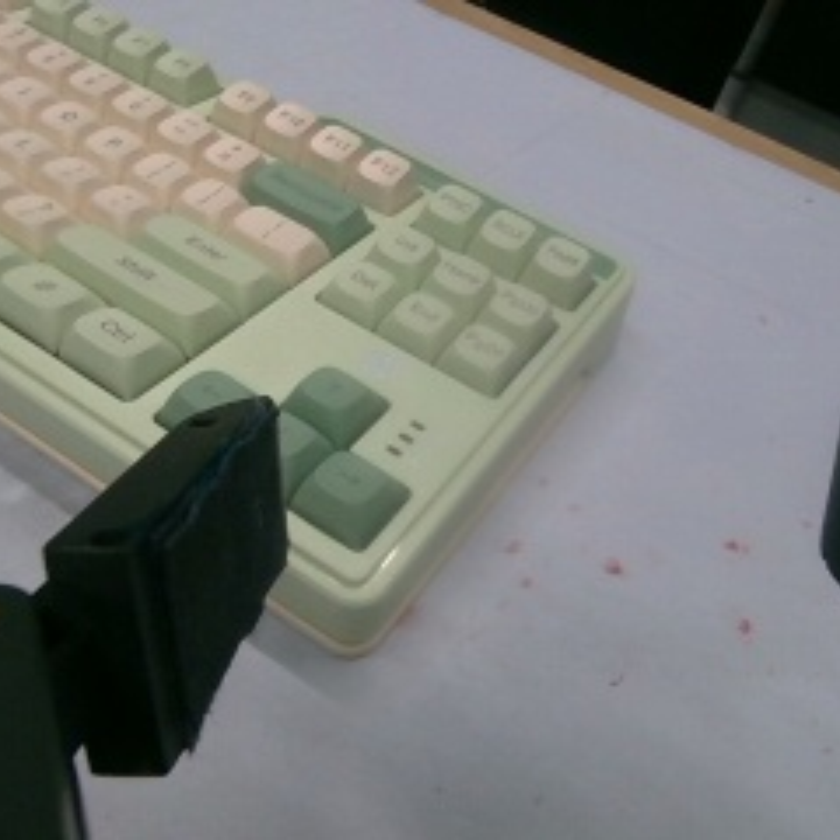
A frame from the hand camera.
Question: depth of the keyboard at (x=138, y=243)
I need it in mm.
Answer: Approx. 203 mm.

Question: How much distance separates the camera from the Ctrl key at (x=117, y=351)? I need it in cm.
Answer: Approx. 17.2 cm.

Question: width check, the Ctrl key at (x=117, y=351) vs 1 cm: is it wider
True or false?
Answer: True.

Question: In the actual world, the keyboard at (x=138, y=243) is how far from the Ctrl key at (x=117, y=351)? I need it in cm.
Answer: Approx. 4.6 cm.

